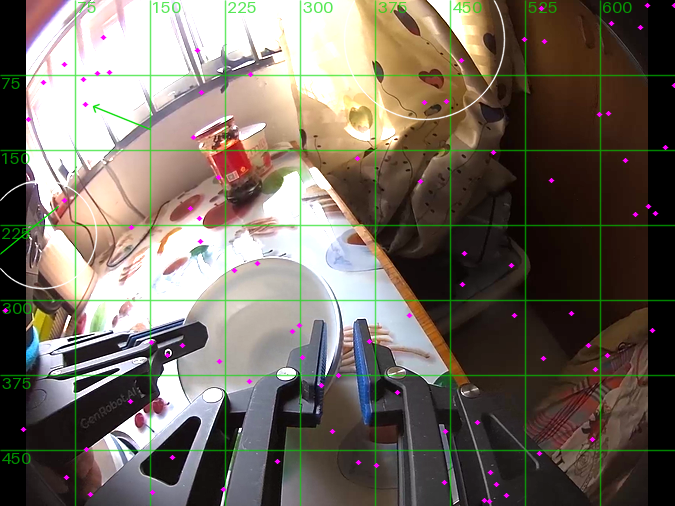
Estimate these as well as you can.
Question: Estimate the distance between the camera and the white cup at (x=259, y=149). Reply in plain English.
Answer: Close to 37 cm.

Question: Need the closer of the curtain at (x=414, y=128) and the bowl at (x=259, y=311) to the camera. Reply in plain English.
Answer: The bowl.

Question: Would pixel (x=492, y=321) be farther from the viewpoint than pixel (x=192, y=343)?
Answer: yes

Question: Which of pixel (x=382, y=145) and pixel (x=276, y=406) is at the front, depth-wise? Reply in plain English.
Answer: Pixel (x=276, y=406) is closer to the camera.

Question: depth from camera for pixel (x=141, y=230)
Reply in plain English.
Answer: Roughly 43 cm.

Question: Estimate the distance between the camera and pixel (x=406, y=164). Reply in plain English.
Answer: Its depth is about 39 cm.

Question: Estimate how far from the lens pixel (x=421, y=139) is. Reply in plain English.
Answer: That's 37 cm.

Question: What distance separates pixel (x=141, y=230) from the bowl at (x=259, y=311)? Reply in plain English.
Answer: They're about 51 cm apart.

